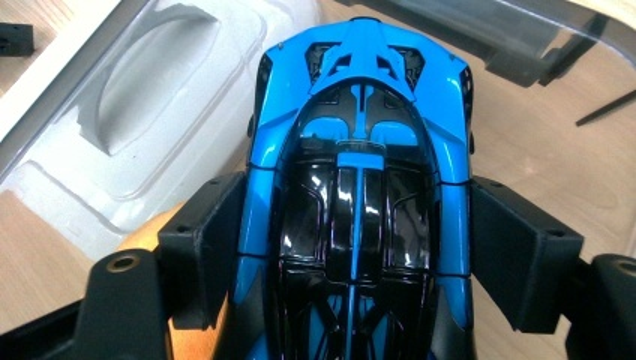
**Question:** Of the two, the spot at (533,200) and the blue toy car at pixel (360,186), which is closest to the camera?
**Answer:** the blue toy car at pixel (360,186)

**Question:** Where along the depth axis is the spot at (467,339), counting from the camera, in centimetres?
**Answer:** 7.3 centimetres

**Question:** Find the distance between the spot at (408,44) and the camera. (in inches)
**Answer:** 3.8 inches

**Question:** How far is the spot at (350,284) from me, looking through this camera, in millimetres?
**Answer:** 80 millimetres

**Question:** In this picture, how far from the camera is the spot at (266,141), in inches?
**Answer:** 3.5 inches

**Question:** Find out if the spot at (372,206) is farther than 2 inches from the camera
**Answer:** yep

